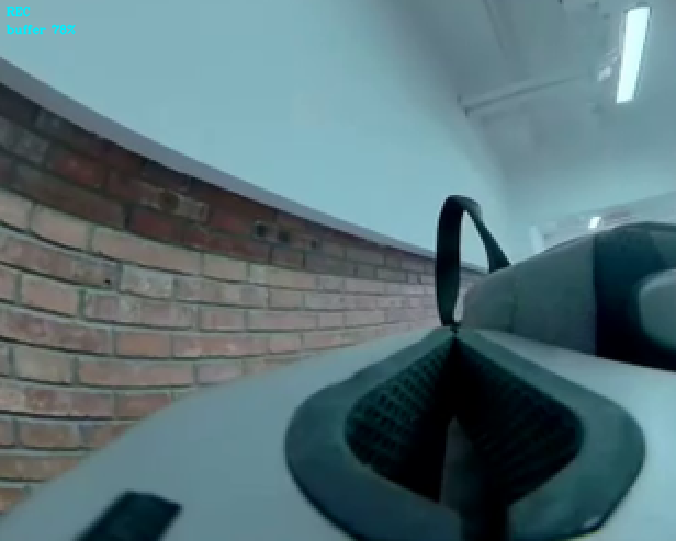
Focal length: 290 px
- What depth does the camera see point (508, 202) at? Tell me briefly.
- Approximately 119.7 in.
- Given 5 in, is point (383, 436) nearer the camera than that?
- yes
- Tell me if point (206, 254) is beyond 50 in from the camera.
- no
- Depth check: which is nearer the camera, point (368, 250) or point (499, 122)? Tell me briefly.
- Going with point (368, 250).
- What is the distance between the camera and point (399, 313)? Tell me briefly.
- Somewhere near 51.3 in.
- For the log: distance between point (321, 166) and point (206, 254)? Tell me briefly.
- roughly 14.5 in
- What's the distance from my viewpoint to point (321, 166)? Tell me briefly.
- I'd estimate 32.1 in.
